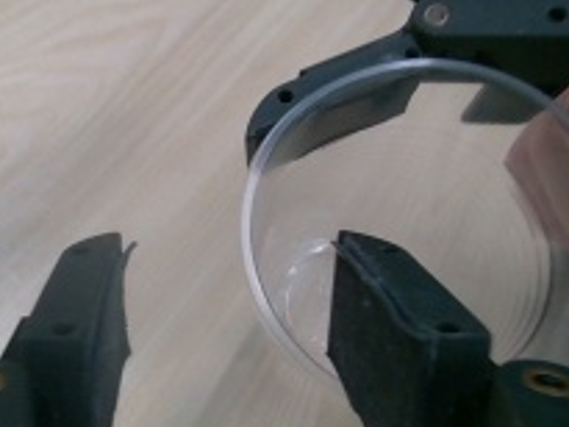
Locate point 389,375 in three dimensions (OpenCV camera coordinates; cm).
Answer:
(1.4, 2.2, 8.6)

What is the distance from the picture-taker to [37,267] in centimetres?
19.9

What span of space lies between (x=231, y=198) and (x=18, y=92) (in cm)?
10.1

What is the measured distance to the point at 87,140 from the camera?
0.796ft

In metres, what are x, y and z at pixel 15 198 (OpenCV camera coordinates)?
(-0.100, -0.006, 0.210)

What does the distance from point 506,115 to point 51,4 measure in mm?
220

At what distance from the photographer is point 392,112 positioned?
14.7cm

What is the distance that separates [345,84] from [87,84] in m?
0.169

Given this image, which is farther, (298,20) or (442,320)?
(298,20)

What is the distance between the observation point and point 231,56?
32.3 centimetres

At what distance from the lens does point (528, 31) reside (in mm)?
133

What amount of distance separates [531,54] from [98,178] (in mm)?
160

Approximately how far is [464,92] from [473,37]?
1.3cm

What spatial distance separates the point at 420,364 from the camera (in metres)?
0.078

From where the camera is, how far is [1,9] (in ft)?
0.857

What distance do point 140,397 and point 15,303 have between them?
0.172ft

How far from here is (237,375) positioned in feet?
0.705

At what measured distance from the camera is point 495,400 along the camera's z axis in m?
0.077

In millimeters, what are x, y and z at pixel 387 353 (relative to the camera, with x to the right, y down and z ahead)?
(14, 20, 87)

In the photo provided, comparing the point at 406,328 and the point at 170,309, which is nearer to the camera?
the point at 406,328

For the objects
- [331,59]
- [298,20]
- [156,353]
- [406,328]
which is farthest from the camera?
[298,20]

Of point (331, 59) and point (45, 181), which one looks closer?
point (331, 59)

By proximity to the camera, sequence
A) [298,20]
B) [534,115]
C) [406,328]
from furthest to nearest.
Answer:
[298,20], [534,115], [406,328]
